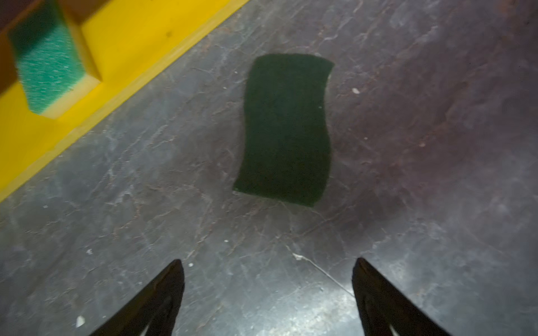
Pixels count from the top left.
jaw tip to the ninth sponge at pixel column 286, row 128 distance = 0.111 m
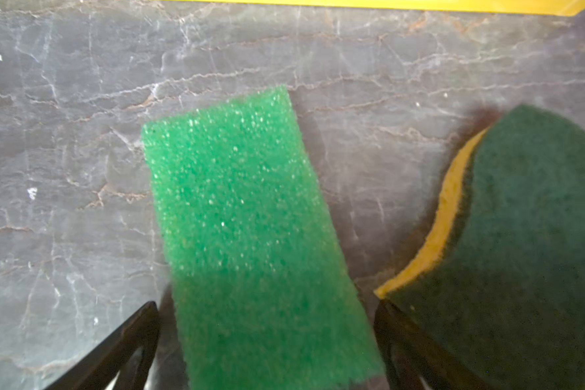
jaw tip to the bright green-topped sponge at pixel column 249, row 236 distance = 0.034 m
